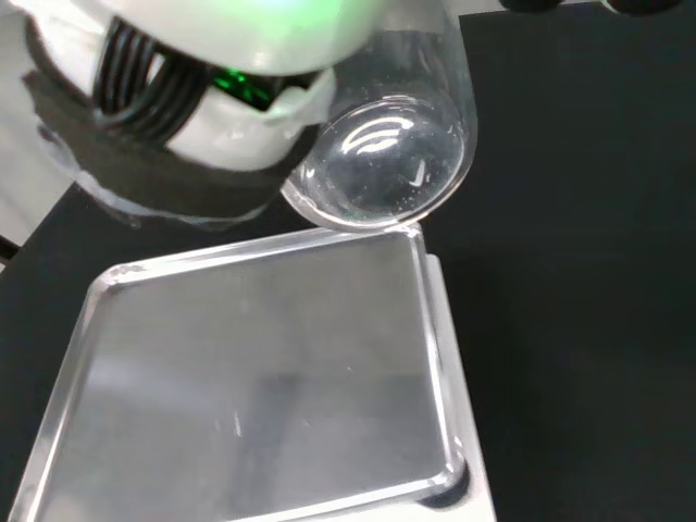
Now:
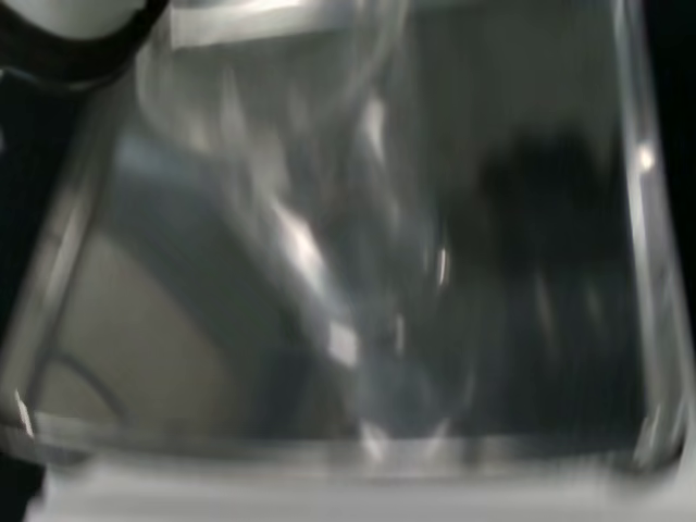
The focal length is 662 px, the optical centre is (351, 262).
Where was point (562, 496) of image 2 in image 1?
out of view
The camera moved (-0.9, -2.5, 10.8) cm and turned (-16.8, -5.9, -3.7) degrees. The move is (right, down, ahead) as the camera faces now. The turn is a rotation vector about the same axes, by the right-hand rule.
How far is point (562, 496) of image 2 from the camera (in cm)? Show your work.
In image 1: out of view, so can't triangulate
Estimated depth ≈ 16.3 cm
